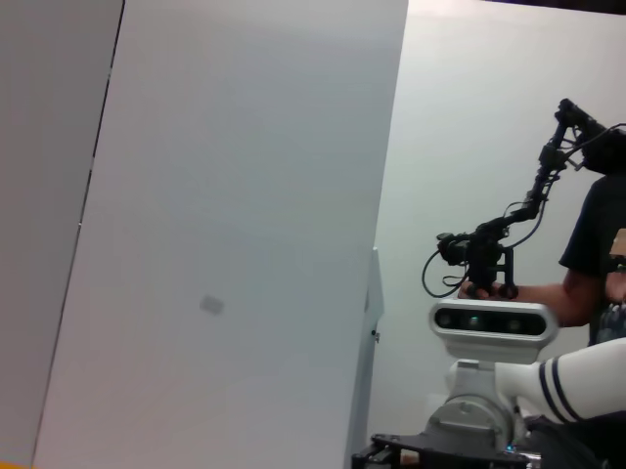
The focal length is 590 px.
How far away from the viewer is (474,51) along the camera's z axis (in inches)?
84.80

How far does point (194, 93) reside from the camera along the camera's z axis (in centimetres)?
79.3

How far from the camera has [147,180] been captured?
78.3cm

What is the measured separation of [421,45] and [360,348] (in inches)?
66.13

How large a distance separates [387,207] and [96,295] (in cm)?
144.9

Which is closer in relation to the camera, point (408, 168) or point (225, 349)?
point (225, 349)

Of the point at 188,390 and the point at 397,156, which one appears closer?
the point at 188,390

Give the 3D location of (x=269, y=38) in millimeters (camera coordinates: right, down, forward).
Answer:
(-49, -265, 797)

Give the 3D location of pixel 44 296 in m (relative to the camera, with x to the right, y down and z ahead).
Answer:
(-0.311, 0.071, 0.715)

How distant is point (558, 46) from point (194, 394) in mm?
1941

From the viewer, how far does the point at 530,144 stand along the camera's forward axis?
2.095m

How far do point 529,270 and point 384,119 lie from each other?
1.460m

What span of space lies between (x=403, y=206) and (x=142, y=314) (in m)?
1.450

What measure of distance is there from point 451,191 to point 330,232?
140.9cm

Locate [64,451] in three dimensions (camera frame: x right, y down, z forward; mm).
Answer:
(-303, 269, 752)

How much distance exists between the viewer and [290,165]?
778mm

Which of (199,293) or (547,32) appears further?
(547,32)

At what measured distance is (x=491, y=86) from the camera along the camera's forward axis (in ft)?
6.992

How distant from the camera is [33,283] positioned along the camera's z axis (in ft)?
2.263

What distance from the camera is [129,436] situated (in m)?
0.752

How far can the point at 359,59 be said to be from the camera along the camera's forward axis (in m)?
0.788
